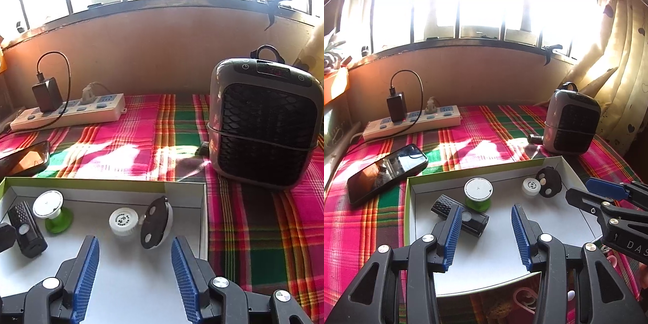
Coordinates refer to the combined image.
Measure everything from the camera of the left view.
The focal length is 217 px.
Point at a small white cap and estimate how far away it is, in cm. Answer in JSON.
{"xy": [123, 222], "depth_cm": 18.9}
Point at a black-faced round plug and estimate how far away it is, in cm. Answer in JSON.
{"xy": [156, 223], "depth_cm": 17.6}
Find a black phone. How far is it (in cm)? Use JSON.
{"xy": [12, 166], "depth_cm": 30.8}
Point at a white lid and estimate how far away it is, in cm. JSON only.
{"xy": [51, 209], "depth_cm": 19.5}
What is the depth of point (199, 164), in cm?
25.4
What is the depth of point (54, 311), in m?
0.066
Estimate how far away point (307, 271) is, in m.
0.137
